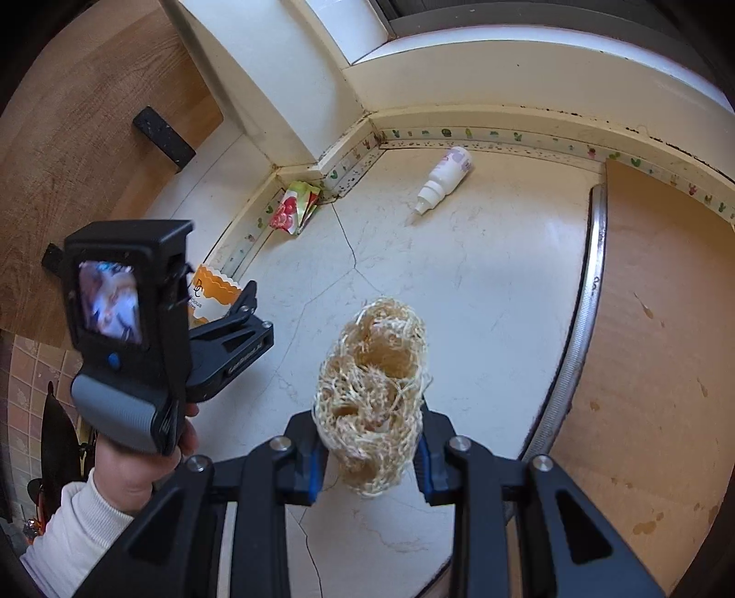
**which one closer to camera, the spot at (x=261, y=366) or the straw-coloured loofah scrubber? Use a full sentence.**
In this photo, of the spot at (x=261, y=366) and the straw-coloured loofah scrubber, the one closer to the camera is the straw-coloured loofah scrubber.

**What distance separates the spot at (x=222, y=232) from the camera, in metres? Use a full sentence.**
From where the picture was taken, the spot at (x=222, y=232) is about 0.299 meters away.

